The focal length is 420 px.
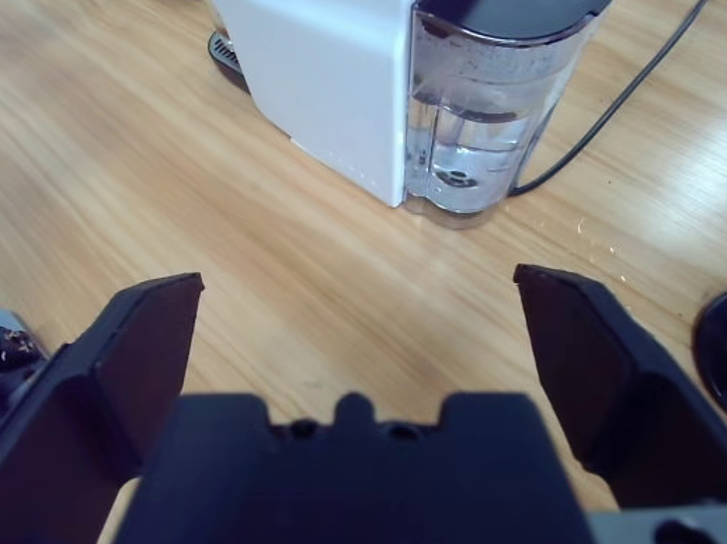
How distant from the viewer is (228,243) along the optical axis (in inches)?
13.80

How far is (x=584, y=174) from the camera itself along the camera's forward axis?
0.358m

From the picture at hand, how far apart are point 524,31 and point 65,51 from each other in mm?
514

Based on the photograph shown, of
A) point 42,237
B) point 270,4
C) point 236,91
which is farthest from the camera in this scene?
point 236,91

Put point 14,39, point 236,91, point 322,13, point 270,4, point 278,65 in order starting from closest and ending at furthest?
point 322,13 → point 270,4 → point 278,65 → point 236,91 → point 14,39

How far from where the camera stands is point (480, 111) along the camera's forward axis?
0.233 metres

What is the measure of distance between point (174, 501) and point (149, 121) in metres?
0.452

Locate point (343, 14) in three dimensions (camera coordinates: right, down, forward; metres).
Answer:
(-0.011, -0.138, 0.231)

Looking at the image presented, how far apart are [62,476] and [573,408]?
100 millimetres

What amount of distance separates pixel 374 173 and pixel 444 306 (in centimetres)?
11.7

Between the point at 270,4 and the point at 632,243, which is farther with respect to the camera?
the point at 632,243

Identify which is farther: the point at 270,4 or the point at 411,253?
the point at 411,253

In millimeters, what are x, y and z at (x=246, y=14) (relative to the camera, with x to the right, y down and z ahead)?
(-81, -178, 296)

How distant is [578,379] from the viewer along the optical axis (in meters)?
0.091

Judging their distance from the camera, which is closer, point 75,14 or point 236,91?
point 236,91

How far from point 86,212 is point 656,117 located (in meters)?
0.514

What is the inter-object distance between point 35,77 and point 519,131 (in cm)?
51.2

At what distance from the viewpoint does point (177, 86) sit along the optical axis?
434 millimetres

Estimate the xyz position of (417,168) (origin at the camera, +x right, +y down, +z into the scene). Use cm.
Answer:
(3.9, -7.4, 30.7)

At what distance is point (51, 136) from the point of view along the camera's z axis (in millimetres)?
416

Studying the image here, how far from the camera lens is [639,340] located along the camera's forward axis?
0.080 meters

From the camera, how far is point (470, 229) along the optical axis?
34.2 cm

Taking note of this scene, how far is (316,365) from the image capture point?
0.989ft
